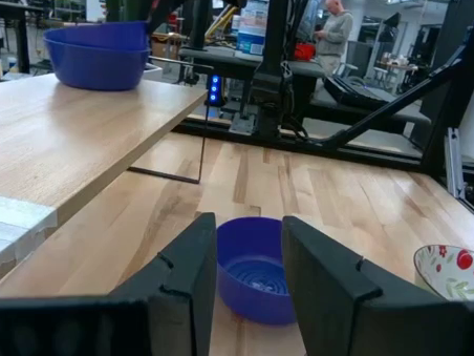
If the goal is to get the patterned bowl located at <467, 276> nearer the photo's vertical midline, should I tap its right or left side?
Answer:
Right.
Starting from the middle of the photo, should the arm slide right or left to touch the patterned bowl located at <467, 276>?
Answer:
Right.
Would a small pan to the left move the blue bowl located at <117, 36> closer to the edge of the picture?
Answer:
No.
